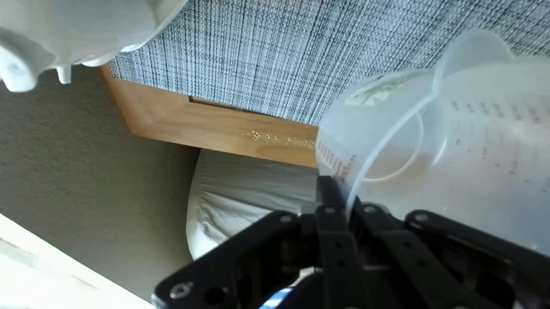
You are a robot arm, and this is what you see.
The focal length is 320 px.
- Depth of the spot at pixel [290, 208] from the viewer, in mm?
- Roughly 610 millimeters.
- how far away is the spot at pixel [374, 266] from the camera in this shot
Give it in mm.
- Estimated at 99 millimeters.
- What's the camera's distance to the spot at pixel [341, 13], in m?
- Maybe 0.208 meters.
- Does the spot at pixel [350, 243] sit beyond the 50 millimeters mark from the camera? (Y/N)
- Y
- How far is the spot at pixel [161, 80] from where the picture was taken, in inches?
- That's 11.1 inches.
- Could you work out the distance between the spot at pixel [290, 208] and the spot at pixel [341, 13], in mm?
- Close to 447 millimeters.
